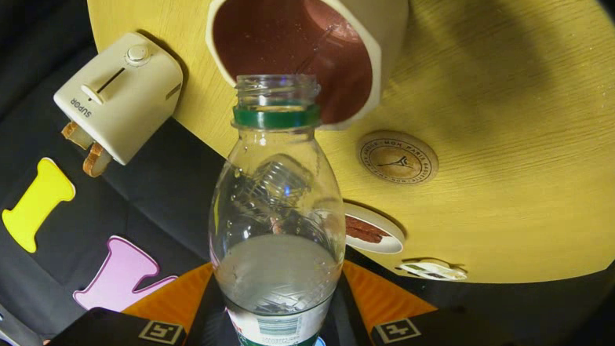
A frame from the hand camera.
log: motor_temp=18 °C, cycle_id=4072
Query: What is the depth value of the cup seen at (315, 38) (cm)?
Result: 15 centimeters
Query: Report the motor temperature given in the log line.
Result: The motor temperature is 18 °C.
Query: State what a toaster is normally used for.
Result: It is normally used for browning slices of bread.
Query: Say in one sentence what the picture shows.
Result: The picture shows a gripper holding an open plastic bottle near a cream container, with a toy-like toaster and other small items around them.
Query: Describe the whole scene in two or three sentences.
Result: A clear plastic bottle with liquid in it is held between orange gripper fingers, in front of a cream container with a reddish-brown inside. A small cream toaster with toast and a round wooden disc with a clock-like design are on a yellow wood-grain surface. Yellow and pink letter-like shapes lie on dark fabric beside it.
